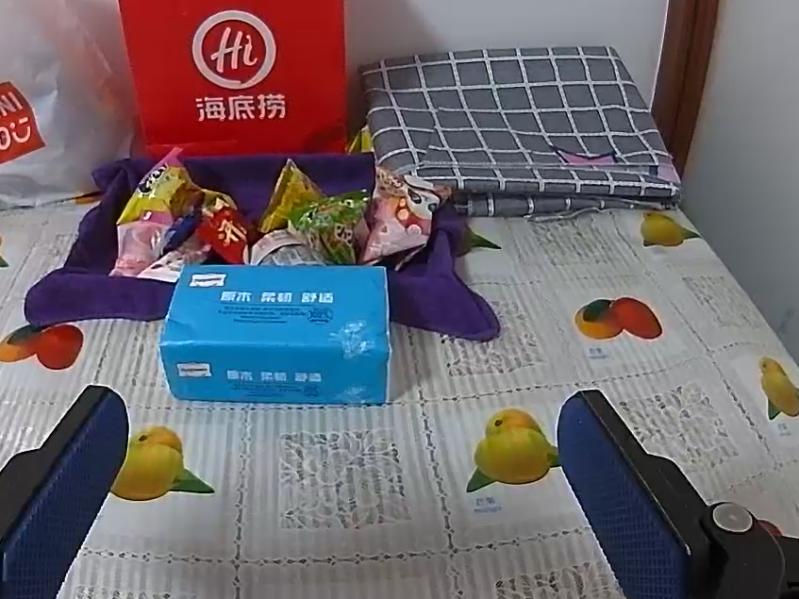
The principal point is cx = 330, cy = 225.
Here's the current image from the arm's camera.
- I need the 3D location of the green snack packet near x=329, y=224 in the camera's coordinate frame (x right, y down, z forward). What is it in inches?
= (-0.5, -0.3, 18.4)
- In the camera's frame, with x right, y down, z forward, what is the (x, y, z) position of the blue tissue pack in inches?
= (-2.5, 2.5, 14.8)
